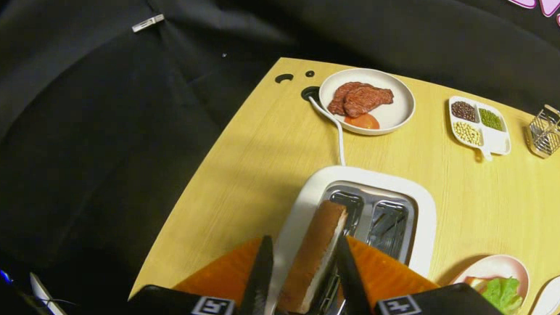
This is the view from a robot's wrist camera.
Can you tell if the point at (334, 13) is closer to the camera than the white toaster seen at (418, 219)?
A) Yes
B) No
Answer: B
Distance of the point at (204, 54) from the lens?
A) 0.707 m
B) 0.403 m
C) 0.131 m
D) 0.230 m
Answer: A
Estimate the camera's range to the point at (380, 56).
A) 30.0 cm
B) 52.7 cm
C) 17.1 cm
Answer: B
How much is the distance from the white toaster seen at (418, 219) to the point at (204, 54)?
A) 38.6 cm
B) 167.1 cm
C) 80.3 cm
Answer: C
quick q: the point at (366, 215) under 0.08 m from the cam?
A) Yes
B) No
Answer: B
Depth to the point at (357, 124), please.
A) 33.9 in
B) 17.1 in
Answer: B
